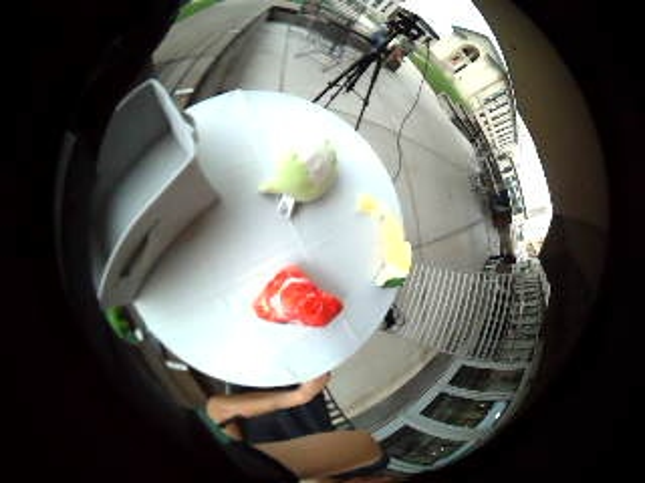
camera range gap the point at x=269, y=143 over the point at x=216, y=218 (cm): 5.8
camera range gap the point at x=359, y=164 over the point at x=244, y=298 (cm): 16.8
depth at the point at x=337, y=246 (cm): 37.5
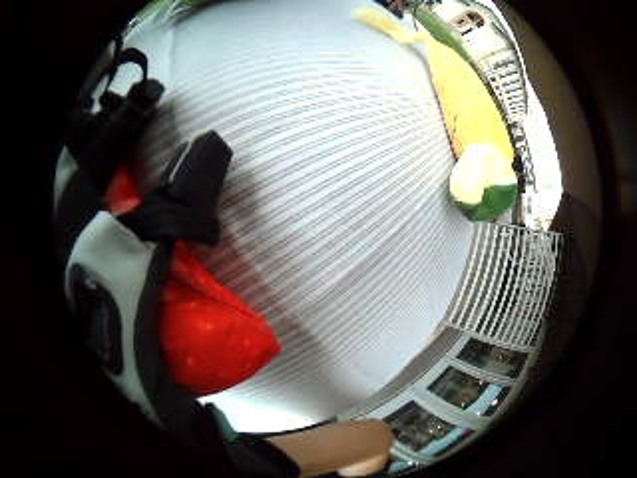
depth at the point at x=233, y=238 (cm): 6.3
